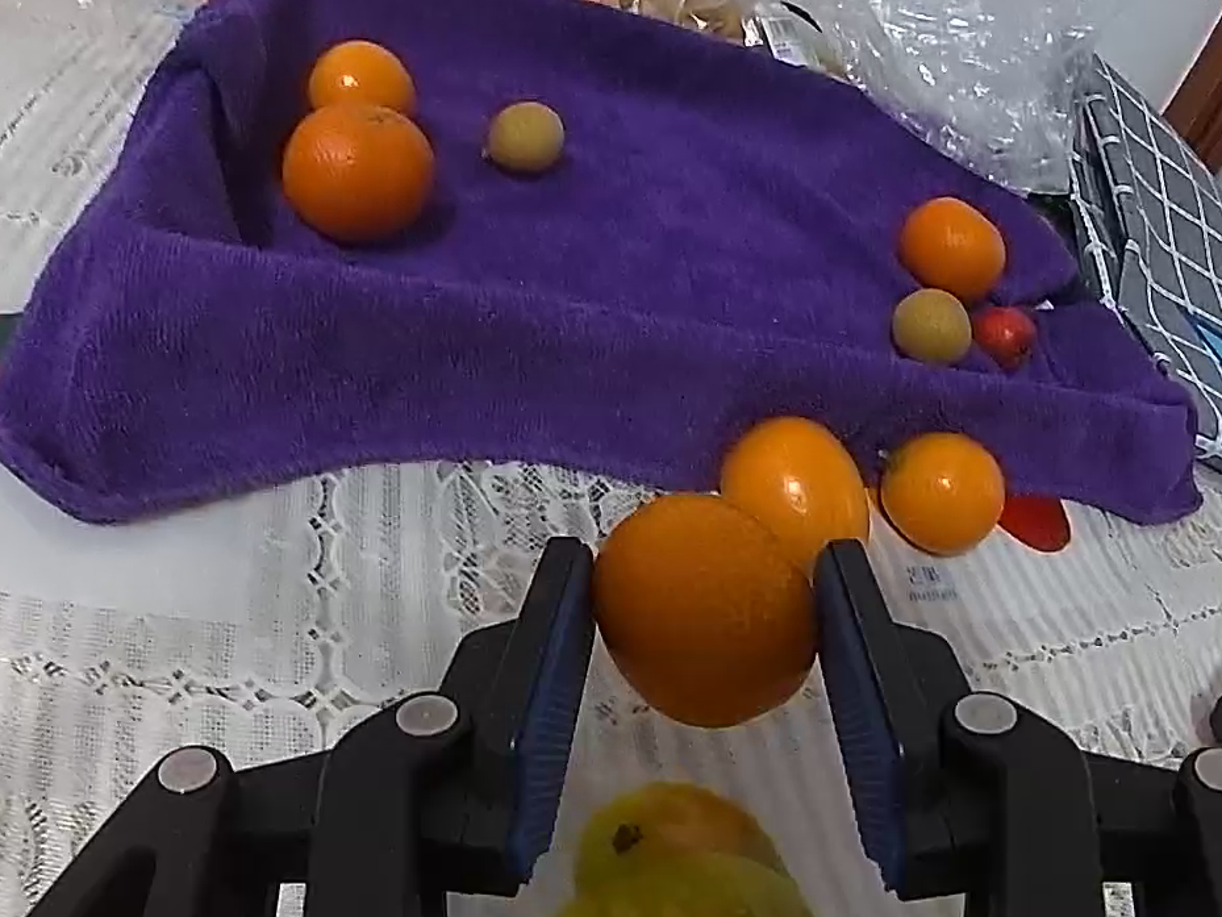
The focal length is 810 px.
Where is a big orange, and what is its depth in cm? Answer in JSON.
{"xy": [704, 615], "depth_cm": 10.4}
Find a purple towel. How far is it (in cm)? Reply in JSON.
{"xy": [704, 276], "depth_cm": 25.7}
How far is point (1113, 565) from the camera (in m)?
0.241
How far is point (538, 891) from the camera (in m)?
0.109
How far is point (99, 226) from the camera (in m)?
0.127
